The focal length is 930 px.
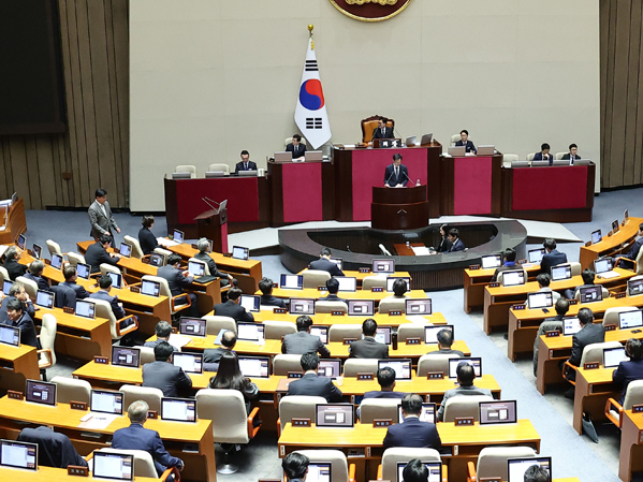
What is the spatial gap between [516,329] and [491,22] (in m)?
10.2

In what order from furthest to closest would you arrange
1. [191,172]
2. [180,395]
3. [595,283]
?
1. [191,172]
2. [595,283]
3. [180,395]

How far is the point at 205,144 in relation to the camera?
1963 cm

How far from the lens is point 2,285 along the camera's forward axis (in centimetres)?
1211

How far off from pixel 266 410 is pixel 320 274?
14.2 feet

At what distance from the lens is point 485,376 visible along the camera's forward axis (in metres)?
8.66

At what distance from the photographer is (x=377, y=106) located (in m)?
19.8

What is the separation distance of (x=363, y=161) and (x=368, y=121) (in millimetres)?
1924

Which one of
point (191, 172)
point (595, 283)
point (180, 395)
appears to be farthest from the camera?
point (191, 172)

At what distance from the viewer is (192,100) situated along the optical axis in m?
19.4

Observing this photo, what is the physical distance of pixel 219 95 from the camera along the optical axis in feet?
63.7

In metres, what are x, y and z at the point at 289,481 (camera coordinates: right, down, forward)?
(-0.22, 1.64, 6.29)

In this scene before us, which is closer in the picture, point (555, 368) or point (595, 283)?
point (555, 368)

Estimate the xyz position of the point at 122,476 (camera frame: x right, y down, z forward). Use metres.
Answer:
(-1.46, 1.73, 6.85)

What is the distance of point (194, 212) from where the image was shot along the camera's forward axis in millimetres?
17761

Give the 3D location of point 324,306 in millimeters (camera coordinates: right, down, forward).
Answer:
(46, 804, 11343)

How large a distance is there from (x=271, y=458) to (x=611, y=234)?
8737 mm

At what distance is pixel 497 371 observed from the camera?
35.3 ft

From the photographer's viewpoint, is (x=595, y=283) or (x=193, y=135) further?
(x=193, y=135)

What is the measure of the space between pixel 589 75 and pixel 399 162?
5.48 m

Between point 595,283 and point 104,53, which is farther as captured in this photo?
point 104,53

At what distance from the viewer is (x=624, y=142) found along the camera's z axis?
20897mm

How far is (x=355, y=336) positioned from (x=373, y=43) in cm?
1063
